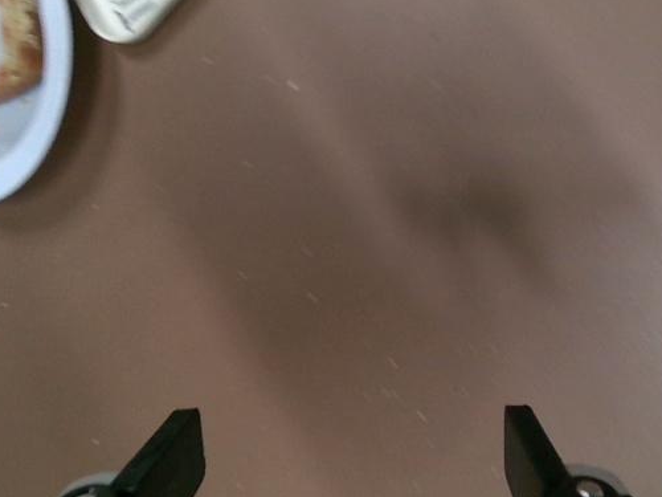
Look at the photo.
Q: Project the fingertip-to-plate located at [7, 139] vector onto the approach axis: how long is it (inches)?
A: 9.9 inches.
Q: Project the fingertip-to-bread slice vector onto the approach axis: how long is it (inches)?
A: 9.0 inches.
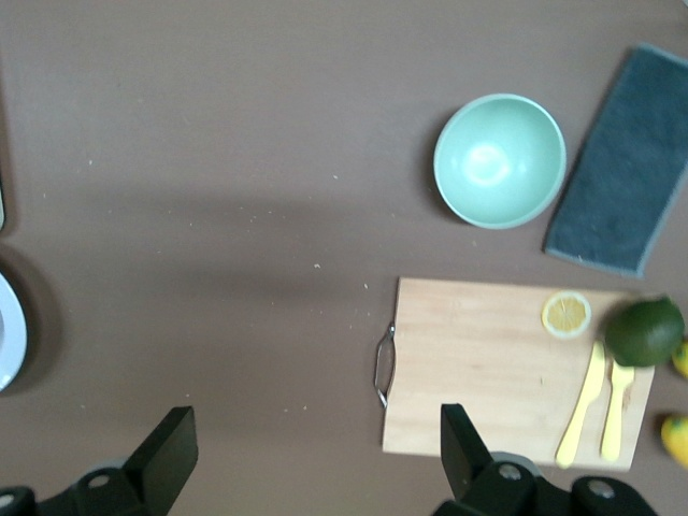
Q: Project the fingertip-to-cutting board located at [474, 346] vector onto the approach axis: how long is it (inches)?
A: 13.4 inches.
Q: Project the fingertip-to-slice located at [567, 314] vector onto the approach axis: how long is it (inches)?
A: 13.0 inches.
